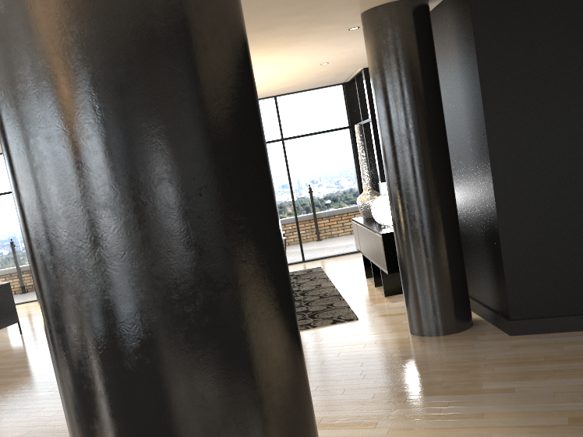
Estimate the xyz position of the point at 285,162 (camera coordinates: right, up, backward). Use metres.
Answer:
(-0.10, 0.90, -11.24)

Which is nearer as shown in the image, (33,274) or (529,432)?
(33,274)

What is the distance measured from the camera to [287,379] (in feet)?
7.74

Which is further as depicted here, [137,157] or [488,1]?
[488,1]

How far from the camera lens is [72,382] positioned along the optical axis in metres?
2.15

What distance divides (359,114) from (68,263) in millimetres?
9117

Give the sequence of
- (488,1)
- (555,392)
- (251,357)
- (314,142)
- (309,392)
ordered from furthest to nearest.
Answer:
(314,142)
(488,1)
(555,392)
(309,392)
(251,357)

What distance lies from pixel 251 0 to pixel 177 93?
8.97ft

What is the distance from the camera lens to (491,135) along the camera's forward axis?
17.6 ft

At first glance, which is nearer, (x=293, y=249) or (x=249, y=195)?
(x=249, y=195)

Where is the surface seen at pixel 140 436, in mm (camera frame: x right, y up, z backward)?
(-478, -691, -2118)

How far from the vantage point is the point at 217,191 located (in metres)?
2.20

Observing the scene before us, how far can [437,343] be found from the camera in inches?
221

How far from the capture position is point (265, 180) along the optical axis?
2.38 metres

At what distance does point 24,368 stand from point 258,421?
576 cm

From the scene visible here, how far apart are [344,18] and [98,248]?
4.32m

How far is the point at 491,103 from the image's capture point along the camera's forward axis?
5.32 metres

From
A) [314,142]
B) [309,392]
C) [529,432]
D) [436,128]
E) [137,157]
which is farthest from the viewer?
[314,142]

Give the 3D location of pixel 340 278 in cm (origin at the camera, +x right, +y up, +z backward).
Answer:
(66, -82, -935)

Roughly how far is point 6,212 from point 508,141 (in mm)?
9773

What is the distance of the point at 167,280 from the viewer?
211 centimetres

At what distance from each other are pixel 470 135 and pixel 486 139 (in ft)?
1.25

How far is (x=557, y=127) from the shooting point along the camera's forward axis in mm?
5198
